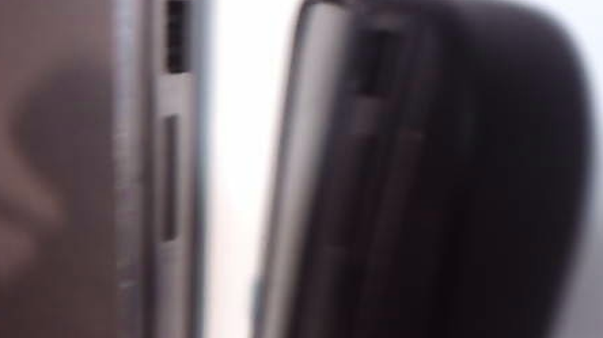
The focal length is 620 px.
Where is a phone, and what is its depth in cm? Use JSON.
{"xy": [432, 152], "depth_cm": 9.2}
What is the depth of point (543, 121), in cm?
8.9
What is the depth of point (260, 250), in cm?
12.6
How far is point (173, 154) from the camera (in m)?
0.12
